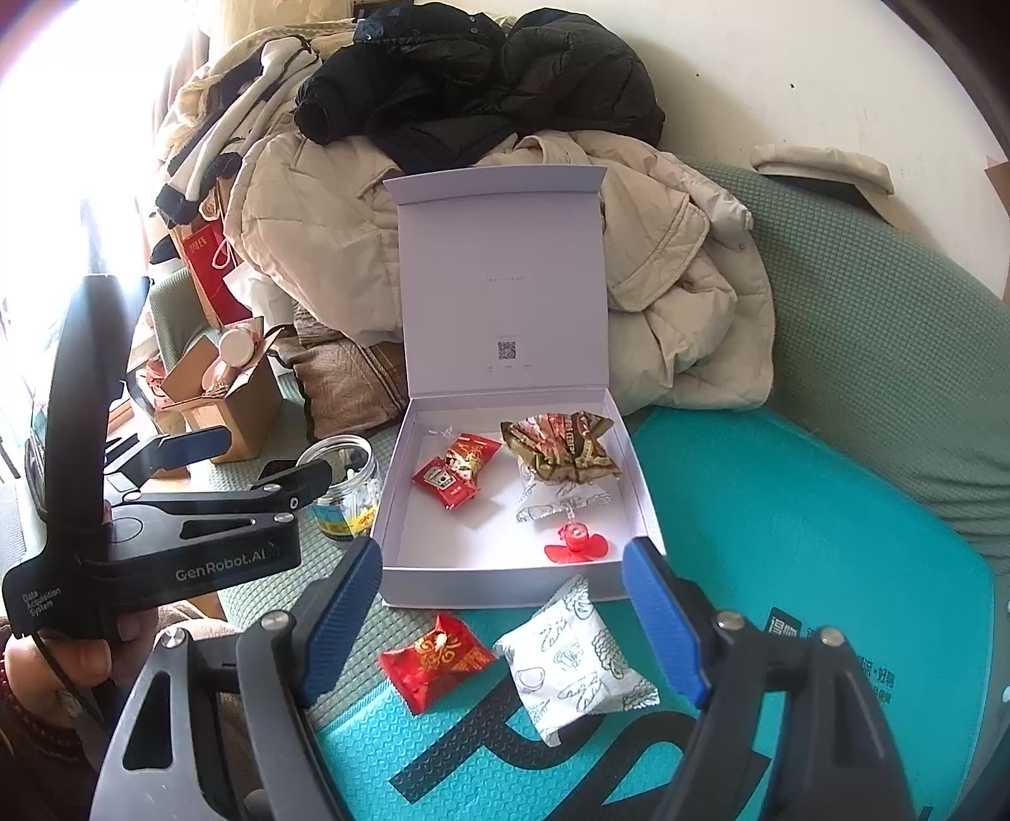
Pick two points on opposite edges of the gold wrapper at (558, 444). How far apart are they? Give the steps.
Actual size ≈ 5.7 cm
Edge pixels: (555, 413), (563, 481)
Apparent size = sqrt((563 - 555)^2 + (481 - 413)^2) = 68 px
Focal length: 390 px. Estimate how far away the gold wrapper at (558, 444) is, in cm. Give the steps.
Depth = focal length * actual size / apparent size = 390 * 5.7 / 68 = 32.7 cm
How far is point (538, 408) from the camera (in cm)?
44.0
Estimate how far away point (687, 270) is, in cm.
42.6
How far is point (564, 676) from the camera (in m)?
0.213
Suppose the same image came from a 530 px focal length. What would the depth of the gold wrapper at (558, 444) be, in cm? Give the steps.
Depth = focal length * actual size / apparent size = 530 * 5.7 / 68 = 44.4 cm
